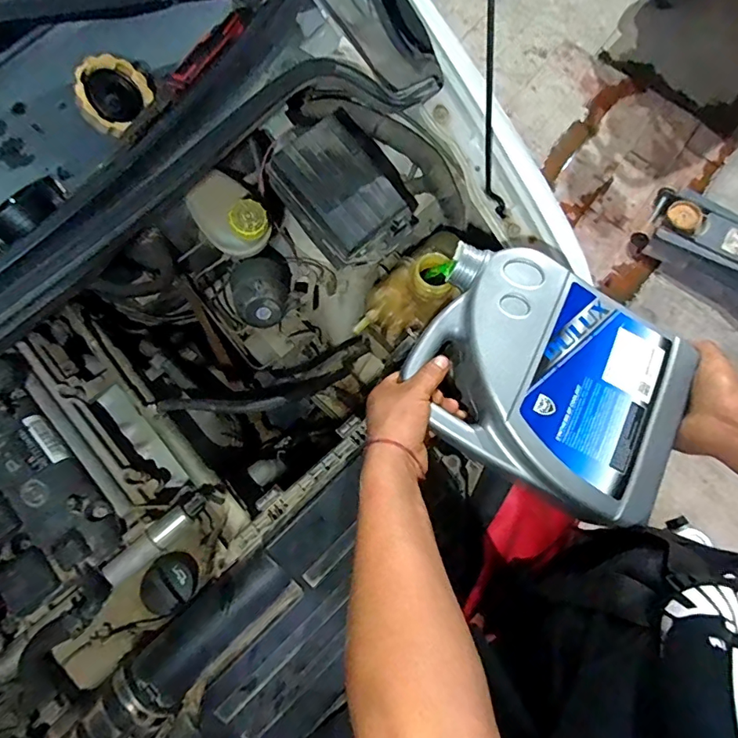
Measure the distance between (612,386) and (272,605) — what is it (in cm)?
40.7

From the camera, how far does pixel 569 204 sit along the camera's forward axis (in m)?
1.676

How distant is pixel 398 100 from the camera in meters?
0.536

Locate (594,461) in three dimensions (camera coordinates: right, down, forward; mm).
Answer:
(218, 89, 464)

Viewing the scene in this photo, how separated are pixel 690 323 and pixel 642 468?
1.313 m

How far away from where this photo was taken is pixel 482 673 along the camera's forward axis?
31.3cm

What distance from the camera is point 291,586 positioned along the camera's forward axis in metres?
0.488

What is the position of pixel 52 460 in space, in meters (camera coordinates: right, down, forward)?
(-0.370, 0.106, 0.559)

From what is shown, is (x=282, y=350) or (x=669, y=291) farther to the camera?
(x=669, y=291)

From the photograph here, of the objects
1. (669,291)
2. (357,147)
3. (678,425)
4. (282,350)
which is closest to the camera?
(678,425)

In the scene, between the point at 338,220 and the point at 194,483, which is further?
the point at 194,483

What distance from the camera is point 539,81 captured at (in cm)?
182.3

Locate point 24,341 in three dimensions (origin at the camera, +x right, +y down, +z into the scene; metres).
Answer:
(-0.482, -0.039, 0.672)

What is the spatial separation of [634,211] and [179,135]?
1684mm

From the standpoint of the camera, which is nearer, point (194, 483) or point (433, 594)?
point (433, 594)

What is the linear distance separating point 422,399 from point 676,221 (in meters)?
1.596

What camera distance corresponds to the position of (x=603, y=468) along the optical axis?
1.521 feet

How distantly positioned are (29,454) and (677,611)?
63.7 cm

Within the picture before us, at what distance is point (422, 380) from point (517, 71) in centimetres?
184.5

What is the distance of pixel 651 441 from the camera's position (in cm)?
48.4

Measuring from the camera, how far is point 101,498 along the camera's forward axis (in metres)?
0.566

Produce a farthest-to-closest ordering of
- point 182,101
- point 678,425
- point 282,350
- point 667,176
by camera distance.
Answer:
point 667,176 → point 282,350 → point 678,425 → point 182,101

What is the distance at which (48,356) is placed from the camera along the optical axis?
2.264 feet
